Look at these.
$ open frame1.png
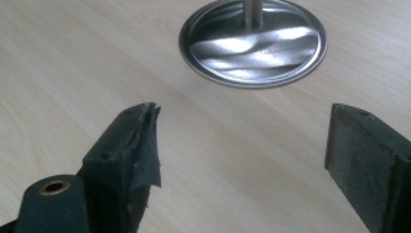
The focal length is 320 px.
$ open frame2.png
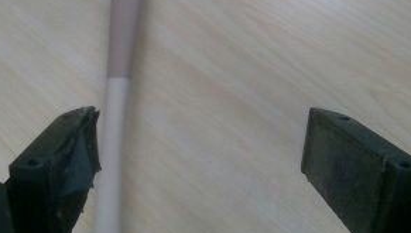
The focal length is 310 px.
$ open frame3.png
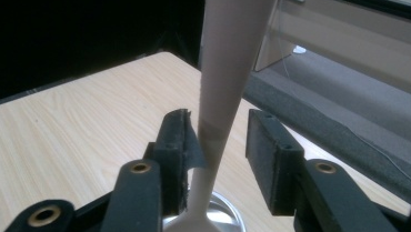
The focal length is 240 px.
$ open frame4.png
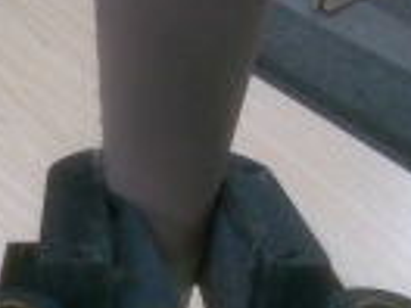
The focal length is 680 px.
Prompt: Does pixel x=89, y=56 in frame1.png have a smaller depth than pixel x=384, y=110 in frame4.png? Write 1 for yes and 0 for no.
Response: 1

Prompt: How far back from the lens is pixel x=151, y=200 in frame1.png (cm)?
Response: Approximately 21.9 centimetres

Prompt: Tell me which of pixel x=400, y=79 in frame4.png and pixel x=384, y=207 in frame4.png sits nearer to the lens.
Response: Pixel x=384, y=207 in frame4.png

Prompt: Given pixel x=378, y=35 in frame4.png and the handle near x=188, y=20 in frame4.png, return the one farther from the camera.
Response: Pixel x=378, y=35 in frame4.png

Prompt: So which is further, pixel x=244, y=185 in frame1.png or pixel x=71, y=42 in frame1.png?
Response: Pixel x=71, y=42 in frame1.png

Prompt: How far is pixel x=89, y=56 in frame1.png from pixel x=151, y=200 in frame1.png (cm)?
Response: Approximately 17.4 centimetres

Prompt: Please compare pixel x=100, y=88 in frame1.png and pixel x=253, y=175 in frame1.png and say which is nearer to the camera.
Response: Pixel x=253, y=175 in frame1.png

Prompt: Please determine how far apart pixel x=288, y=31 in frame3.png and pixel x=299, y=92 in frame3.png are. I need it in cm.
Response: Approximately 51.2 centimetres

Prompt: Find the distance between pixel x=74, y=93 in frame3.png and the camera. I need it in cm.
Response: Approximately 54.8 centimetres

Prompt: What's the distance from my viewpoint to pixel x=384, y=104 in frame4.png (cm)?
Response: Approximately 191.6 centimetres

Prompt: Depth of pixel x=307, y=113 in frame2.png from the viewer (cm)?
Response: Approximately 20.8 centimetres

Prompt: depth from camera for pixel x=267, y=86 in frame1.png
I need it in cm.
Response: Approximately 27.2 centimetres

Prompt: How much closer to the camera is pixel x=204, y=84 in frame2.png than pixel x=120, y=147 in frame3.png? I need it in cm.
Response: 24.1 centimetres

